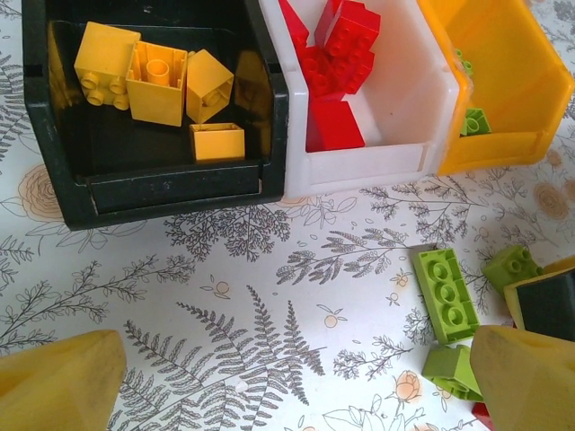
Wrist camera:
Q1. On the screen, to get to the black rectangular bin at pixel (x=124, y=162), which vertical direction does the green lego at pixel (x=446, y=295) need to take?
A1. Up

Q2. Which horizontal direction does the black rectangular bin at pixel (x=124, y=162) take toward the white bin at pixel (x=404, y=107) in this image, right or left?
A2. Right

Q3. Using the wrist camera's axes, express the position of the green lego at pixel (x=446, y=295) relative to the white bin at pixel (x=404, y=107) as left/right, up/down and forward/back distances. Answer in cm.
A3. Right 2.5 centimeters / down 14.0 centimeters / back 1.4 centimeters

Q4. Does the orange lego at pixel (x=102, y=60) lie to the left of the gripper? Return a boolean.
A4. True

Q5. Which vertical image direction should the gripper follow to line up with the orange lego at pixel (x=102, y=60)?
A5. Up

